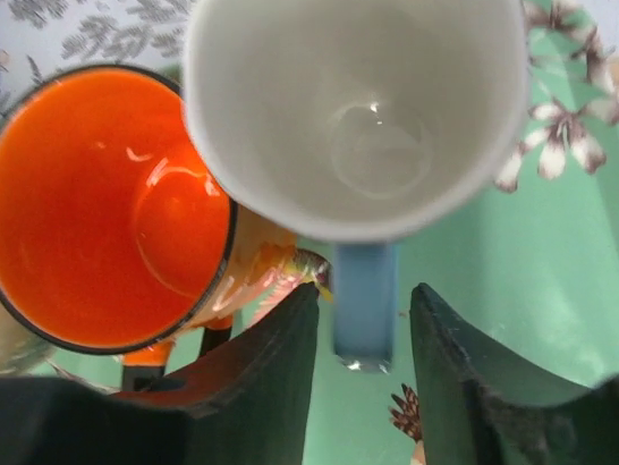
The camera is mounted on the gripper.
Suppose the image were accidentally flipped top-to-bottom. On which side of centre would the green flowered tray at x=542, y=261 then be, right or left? Right
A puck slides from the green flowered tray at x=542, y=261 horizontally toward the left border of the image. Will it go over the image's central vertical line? Yes
